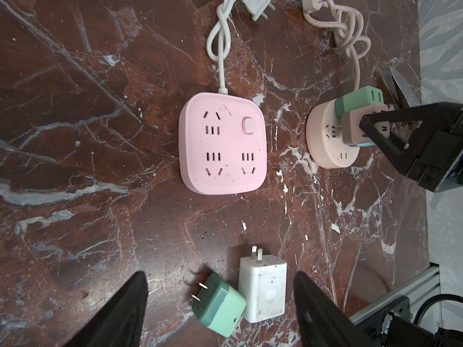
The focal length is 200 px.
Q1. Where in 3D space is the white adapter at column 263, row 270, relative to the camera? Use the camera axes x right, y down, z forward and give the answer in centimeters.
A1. (4.6, 10.4, 22.1)

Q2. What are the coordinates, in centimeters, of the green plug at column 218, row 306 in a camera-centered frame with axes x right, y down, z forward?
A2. (-0.4, 12.8, 19.9)

